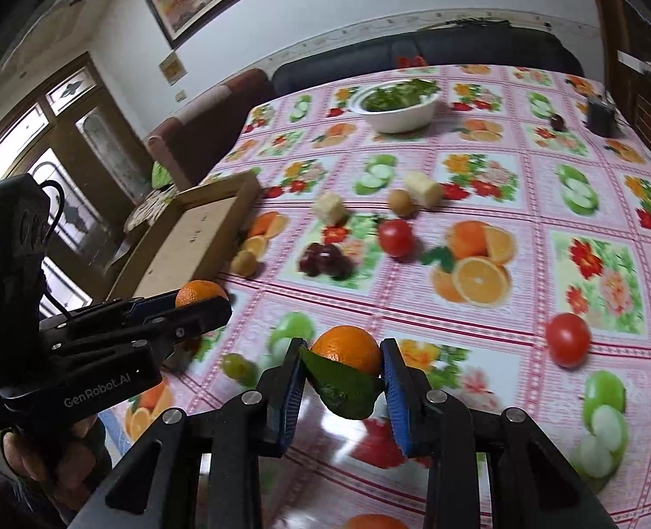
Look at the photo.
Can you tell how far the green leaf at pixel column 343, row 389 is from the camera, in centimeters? 9.6 centimeters
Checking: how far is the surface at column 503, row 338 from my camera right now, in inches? 5.9 inches
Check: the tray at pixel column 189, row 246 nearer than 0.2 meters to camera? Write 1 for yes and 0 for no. 0
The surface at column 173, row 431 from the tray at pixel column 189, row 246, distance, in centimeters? 36.6 centimeters
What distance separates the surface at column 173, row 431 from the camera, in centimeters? 5.9 centimeters
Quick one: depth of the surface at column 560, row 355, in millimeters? 111 millimeters
